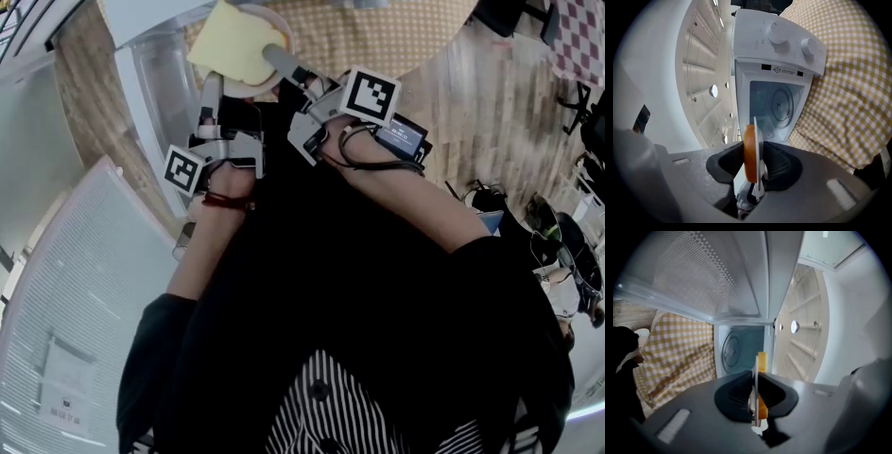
(1) Estimate the depth separation of the orange-crusted food seen at x=749, y=152 relative to the point at x=727, y=153. Tell me briefly.
Solution: The orange-crusted food seen at x=749, y=152 is farther by 2.5 centimetres.
(2) distance from camera to the point at x=787, y=134? Tell me briefly.
Solution: Depth: 29.0 centimetres.
(3) I want to know how far the point at x=797, y=78 is from the camera. Tell me briefly.
Solution: Estimated at 15.3 centimetres.
